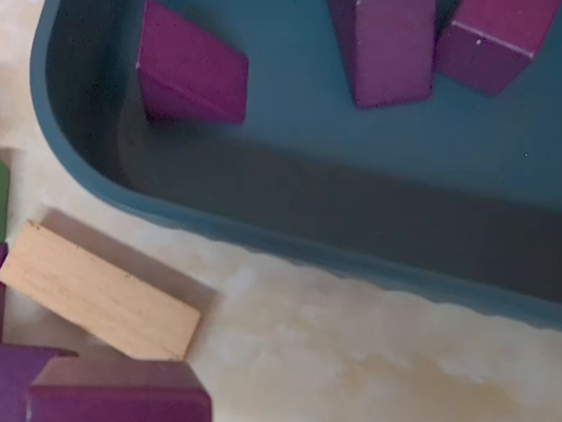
Prompt: Quick one: the spot at pixel (544, 160) nearer the lens than the spot at pixel (74, 60)?
Response: no

Prompt: Along the viewing direction, how far away is the spot at pixel (313, 190)? Answer in a sentence.
Response: By my estimate, the spot at pixel (313, 190) is 0.230 m from the camera.

Prompt: Camera distance of the spot at pixel (170, 253)? Answer in a sentence.
Response: The camera is separated from the spot at pixel (170, 253) by 0.218 m.

Prompt: Can you tell if the spot at pixel (475, 318) is more than 0.5 m away from the camera?
Response: no

